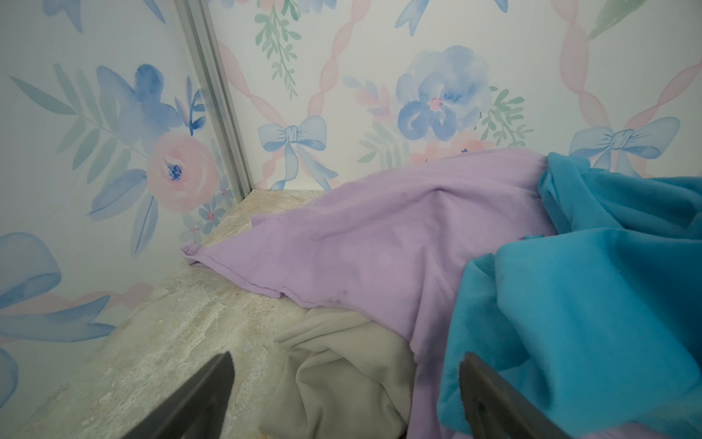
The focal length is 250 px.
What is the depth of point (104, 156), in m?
0.29
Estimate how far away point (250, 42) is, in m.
0.42
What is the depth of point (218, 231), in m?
0.40
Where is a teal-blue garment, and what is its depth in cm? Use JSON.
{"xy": [578, 310], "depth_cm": 10.7}
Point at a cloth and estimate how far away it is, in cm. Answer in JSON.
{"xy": [342, 395], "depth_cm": 16.9}
